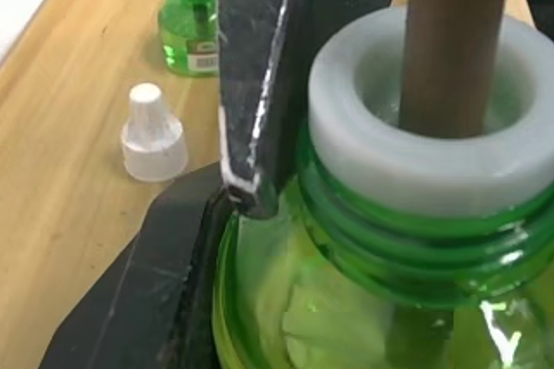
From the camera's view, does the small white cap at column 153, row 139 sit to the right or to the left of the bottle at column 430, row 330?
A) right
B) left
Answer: B
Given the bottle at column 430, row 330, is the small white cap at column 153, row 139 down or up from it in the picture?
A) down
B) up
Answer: B
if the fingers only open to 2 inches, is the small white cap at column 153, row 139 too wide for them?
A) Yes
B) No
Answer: B
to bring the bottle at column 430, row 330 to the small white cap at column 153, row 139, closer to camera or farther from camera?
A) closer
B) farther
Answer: B
